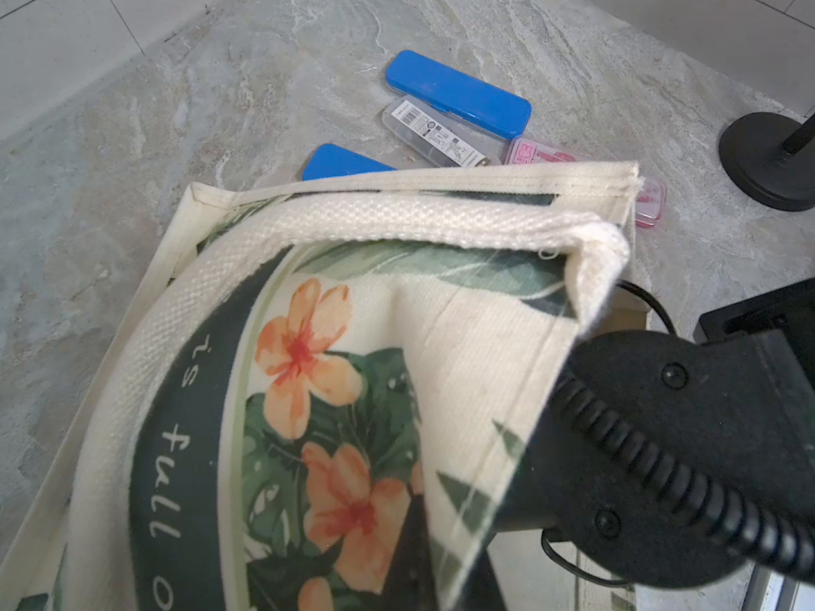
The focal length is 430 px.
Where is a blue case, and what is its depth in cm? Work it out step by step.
Pixel: (461, 95)
Endpoints: (389, 65), (526, 124)
Apparent size = √((526 - 389)² + (124 - 65)²) = 149 px
Real size ≈ 16.0 cm
Depth = focal length × real size / apparent size = 430 × 16.0 / 149 = 46.2 cm
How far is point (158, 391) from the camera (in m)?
0.149
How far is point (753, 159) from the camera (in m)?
0.452
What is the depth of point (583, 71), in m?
0.505
